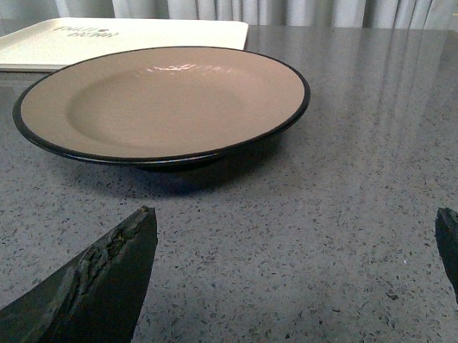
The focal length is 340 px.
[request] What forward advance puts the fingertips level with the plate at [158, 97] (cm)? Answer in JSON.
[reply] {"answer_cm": 22.7}
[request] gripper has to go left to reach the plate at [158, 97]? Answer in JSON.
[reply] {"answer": true}
